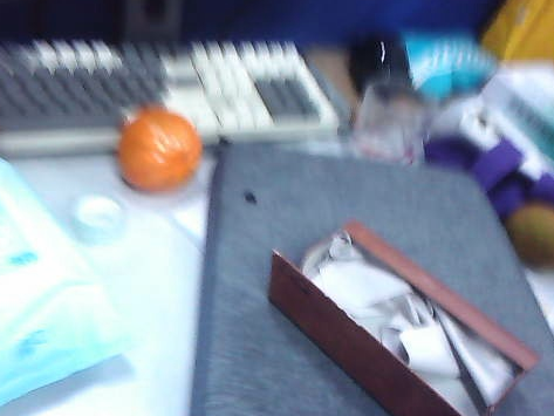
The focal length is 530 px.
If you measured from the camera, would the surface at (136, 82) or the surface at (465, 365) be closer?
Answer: the surface at (465, 365)
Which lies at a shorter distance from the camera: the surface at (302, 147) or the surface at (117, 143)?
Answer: the surface at (117, 143)
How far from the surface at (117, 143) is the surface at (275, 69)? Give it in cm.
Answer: 24.3 centimetres
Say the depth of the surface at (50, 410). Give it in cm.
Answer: 32.0 centimetres
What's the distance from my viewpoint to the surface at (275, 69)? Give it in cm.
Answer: 64.7 centimetres
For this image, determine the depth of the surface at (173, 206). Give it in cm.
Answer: 48.9 centimetres
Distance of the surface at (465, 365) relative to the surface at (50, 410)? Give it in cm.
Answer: 26.7 centimetres
